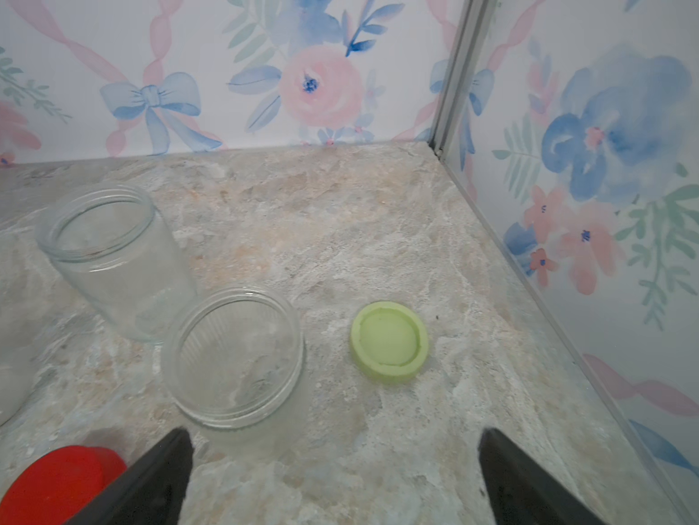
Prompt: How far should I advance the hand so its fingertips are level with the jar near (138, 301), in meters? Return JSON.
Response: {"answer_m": 0.152}

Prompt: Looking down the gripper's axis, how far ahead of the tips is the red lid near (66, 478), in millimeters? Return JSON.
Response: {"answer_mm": 67}

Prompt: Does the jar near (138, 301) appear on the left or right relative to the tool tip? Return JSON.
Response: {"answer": "left"}

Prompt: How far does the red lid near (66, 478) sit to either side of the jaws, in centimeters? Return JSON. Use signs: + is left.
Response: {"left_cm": 19.6}

